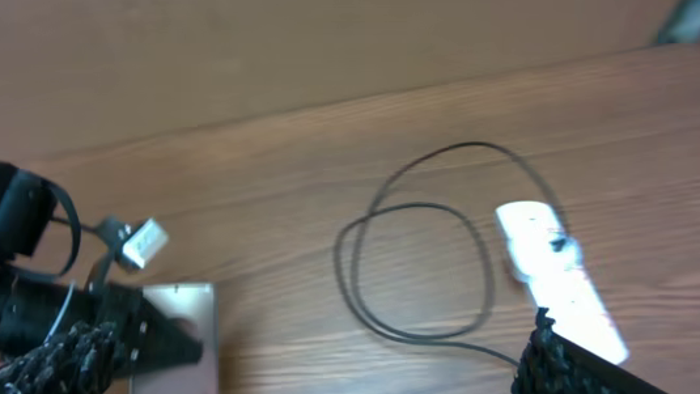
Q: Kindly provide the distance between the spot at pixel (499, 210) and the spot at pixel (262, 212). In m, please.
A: 0.324 m
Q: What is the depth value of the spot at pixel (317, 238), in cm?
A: 58.4 cm
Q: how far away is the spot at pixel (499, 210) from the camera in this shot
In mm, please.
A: 560 mm
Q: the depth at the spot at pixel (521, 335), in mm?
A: 500 mm
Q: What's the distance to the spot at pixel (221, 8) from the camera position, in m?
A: 0.546 m
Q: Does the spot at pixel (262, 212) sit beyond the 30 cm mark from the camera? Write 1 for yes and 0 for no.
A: 1
